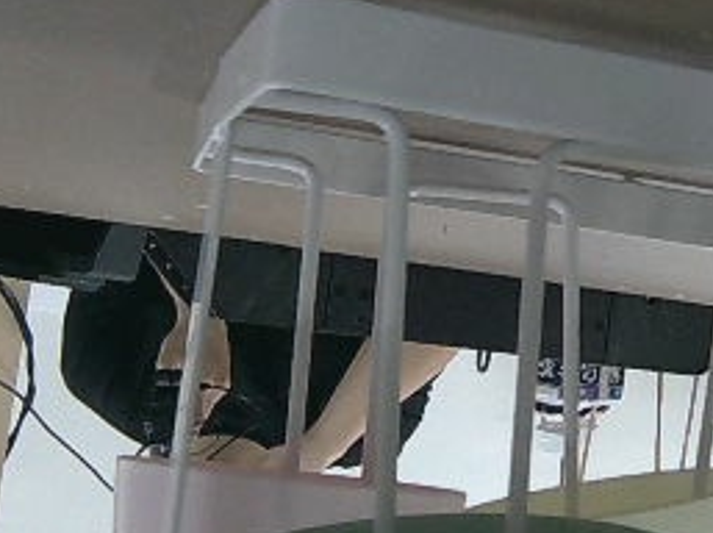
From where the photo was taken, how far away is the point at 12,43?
10.03 inches

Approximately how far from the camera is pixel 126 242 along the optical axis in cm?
77.5

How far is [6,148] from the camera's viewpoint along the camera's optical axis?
436 millimetres

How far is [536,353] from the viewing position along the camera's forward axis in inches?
8.17

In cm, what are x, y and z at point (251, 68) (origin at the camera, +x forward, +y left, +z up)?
(19.5, 1.6, 3.0)

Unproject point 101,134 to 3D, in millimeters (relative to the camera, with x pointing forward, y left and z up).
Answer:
(373, 71, 37)

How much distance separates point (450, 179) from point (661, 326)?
54.7 cm

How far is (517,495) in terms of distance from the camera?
0.21 metres

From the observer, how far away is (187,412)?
0.24m

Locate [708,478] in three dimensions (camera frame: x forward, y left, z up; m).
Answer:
(0.300, -0.083, -0.050)

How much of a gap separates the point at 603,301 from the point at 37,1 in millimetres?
635

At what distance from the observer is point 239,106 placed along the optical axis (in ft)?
0.67

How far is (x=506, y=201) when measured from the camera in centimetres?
29.9

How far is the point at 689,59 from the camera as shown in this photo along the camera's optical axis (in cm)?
19.2
